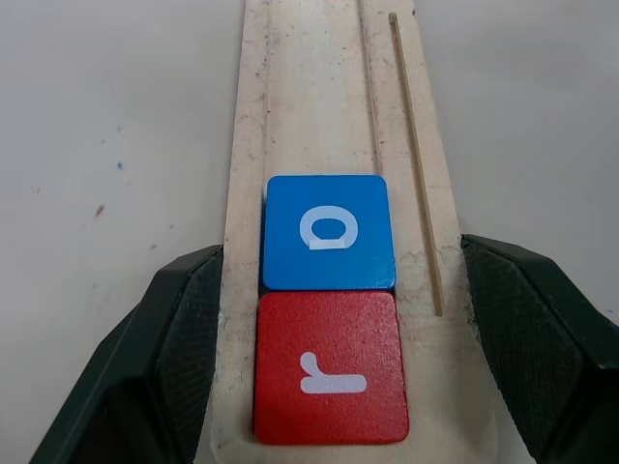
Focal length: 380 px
Operator: What depth would a depth sensor at the camera report for the point at <366, 278>?
Robot: 8.9 cm
Operator: Going by depth from the camera, is the point at <341, 14> the nearer one relative to the point at <363, 188>?
Robot: No
Operator: Which one is more distant from the lens: the point at <542, 441> or the point at <296, 155>?
Robot: The point at <296, 155>
Operator: How far away does the point at <122, 341> sit from the point where this was shot?
Robot: 6.4 cm
Operator: Can you tell if the point at <79, 320> is more than 20 cm away from the camera?
Robot: No
Operator: Measure the straight-line distance from the point at <79, 320> to the point at <122, 341>.
Robot: 4.6 cm
Operator: What is the distance between the point at <341, 14> and the point at <363, 188>, measured point to point?
Robot: 8.0 cm
